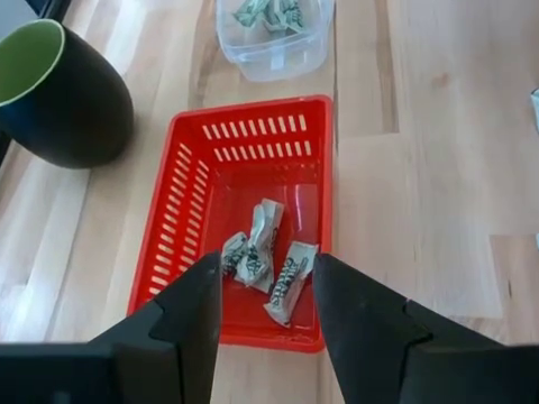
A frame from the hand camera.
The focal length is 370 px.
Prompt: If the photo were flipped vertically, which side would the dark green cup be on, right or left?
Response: left

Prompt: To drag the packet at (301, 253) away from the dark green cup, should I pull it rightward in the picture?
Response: yes

